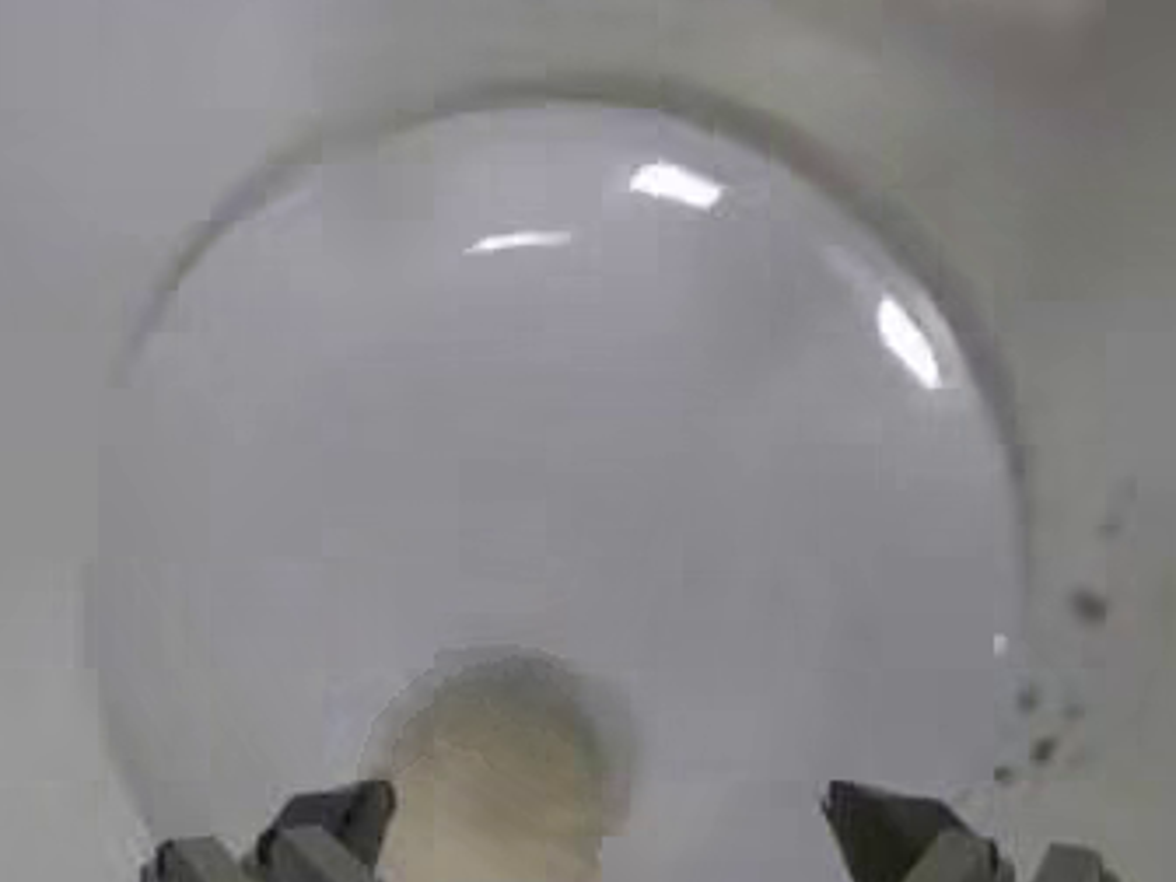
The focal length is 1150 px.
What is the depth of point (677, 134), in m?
0.374
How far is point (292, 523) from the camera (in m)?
0.383
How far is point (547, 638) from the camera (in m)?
0.394
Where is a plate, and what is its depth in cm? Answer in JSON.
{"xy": [582, 442], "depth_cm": 39.3}
